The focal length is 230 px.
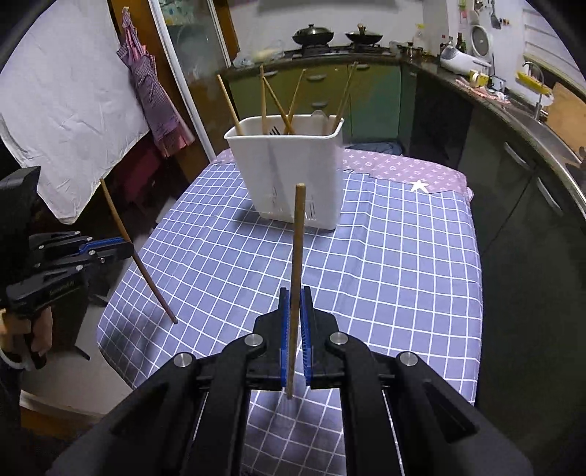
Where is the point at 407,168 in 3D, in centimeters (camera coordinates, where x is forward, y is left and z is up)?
(40.0, -23.7, 14.8)

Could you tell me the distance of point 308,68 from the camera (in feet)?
4.024

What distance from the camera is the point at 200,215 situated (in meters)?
0.417

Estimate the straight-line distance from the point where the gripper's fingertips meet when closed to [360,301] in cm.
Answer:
16.4

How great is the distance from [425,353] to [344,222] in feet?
0.732

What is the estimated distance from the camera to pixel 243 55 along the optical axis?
52.55 inches

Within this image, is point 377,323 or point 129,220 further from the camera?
point 129,220

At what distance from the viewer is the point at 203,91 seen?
1101 millimetres

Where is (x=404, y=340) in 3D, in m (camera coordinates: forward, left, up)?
(0.222, -0.133, -0.116)

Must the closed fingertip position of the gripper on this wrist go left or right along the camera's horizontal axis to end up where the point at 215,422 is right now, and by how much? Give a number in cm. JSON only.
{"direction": "left", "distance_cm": 2.1}

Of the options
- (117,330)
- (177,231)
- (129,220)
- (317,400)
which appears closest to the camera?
(317,400)

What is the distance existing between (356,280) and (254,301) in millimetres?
136

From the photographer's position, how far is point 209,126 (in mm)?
1217

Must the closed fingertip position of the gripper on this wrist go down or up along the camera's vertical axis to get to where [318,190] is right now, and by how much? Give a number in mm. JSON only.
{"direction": "up", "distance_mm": 101}

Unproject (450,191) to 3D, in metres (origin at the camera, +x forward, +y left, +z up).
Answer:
(0.344, -0.304, 0.095)

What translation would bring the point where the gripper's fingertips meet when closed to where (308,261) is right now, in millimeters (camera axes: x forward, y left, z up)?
(182, -24, 10)

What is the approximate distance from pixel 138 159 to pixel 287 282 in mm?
1378

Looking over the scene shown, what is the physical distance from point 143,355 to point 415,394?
355 millimetres

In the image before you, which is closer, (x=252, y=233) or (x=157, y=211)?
(x=252, y=233)

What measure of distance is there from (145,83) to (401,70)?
161.9 centimetres

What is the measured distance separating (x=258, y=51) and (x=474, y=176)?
1.739 meters

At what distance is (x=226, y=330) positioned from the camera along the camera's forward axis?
269mm

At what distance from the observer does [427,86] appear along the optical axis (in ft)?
2.800

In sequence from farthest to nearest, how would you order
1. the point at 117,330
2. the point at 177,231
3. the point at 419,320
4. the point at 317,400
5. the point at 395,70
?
the point at 395,70 → the point at 177,231 → the point at 117,330 → the point at 419,320 → the point at 317,400

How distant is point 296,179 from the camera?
0.275 m

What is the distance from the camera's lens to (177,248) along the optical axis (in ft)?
1.229

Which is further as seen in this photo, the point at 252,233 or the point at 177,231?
the point at 177,231
